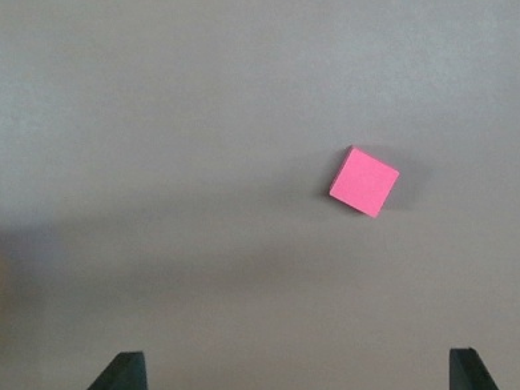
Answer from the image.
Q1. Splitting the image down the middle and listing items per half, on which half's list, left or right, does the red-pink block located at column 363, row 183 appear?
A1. right

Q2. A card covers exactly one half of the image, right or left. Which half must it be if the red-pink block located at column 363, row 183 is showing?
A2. left

